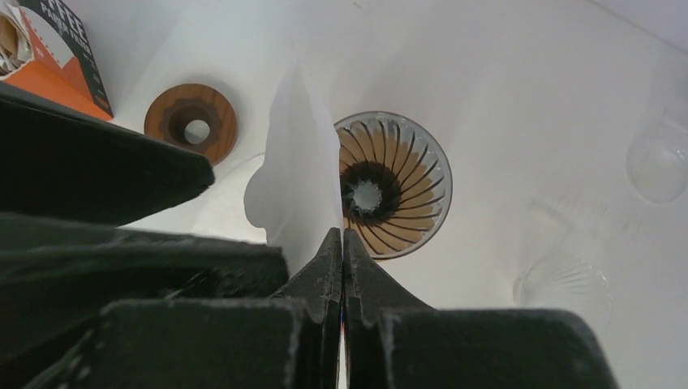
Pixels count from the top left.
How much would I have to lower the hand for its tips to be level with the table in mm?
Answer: 263
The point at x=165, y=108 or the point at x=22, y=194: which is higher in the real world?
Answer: point at x=22, y=194
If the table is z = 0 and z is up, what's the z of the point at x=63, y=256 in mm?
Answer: 354
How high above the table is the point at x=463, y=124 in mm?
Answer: 0
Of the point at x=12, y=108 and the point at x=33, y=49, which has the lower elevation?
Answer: point at x=33, y=49
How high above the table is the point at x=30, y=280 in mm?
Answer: 354
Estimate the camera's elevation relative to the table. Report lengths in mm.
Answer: 413
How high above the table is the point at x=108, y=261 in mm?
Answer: 349
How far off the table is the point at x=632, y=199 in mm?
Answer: 0
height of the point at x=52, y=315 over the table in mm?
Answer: 348
